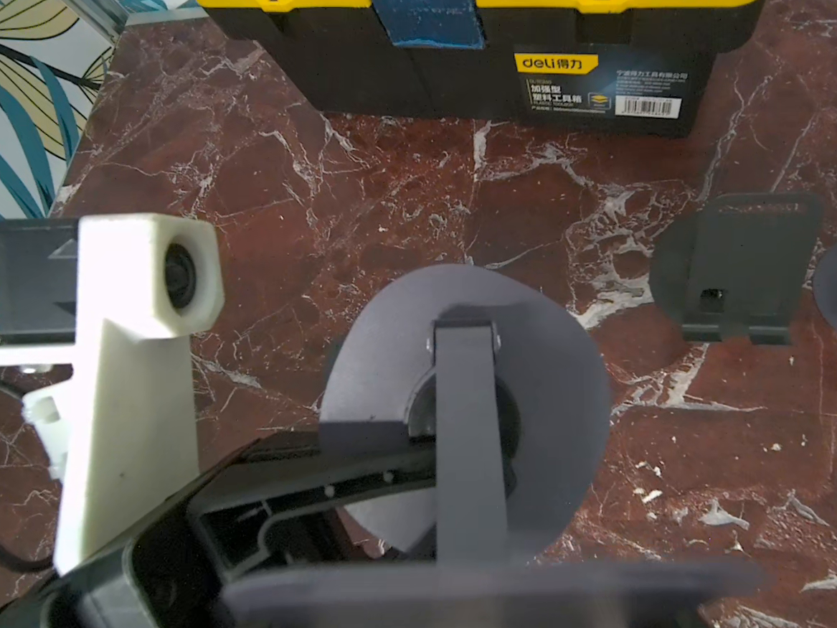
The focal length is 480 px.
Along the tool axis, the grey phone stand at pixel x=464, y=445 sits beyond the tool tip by 26mm.
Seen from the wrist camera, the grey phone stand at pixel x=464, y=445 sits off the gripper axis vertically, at 11mm up.
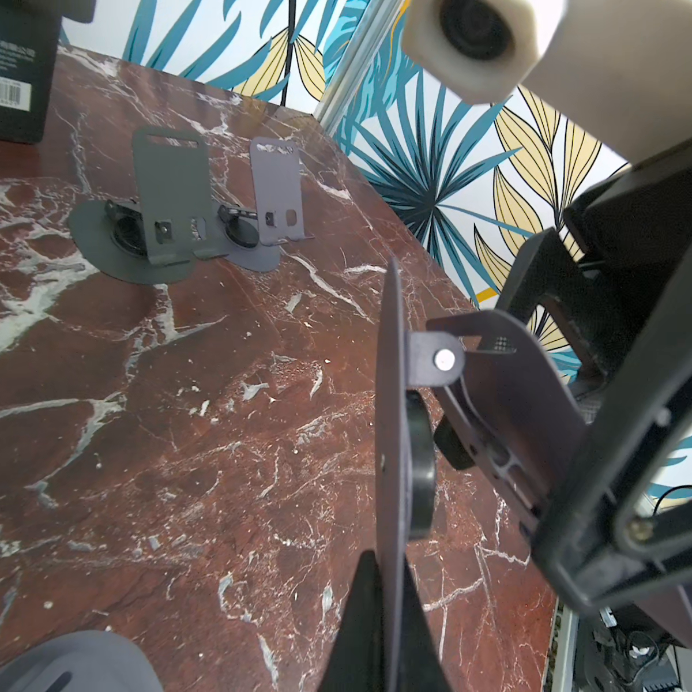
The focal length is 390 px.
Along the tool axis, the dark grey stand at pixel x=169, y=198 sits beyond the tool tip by 221mm.
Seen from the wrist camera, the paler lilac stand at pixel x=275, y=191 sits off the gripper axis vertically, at 45mm up.
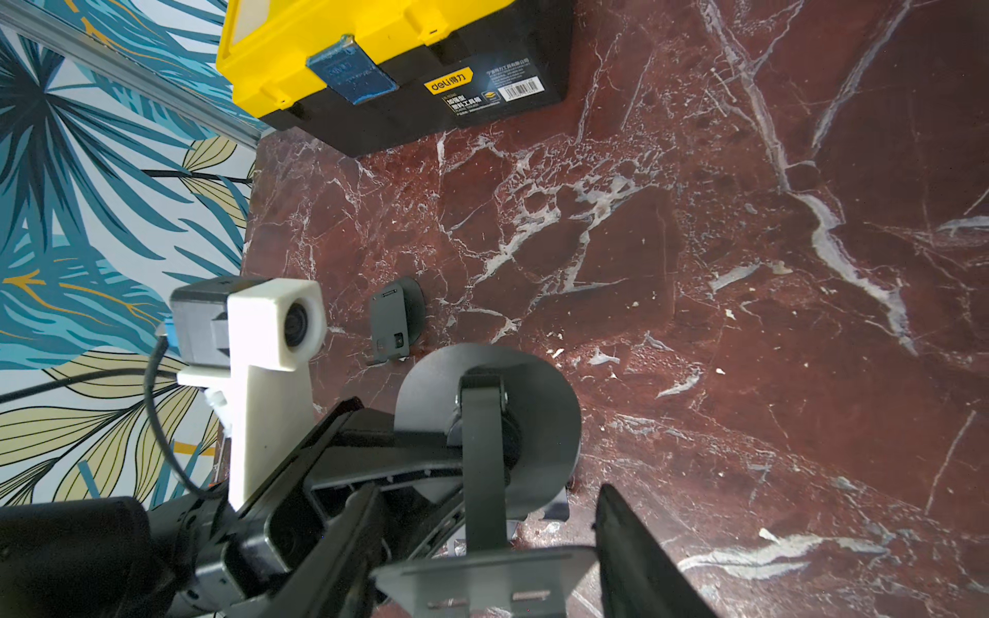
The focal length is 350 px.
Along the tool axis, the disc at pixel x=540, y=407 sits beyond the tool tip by 52mm.
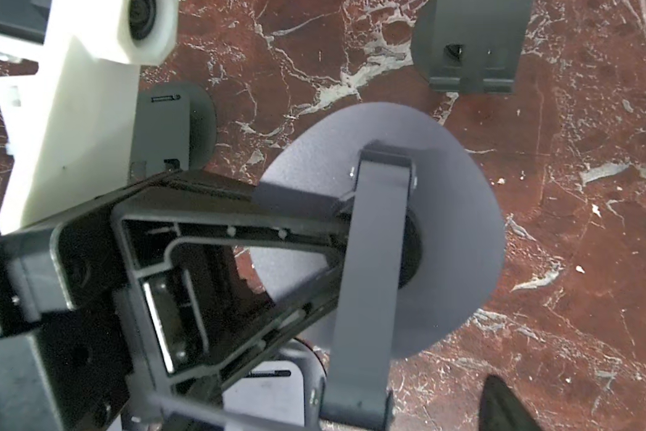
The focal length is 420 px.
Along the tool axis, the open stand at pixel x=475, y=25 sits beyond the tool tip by 216mm.
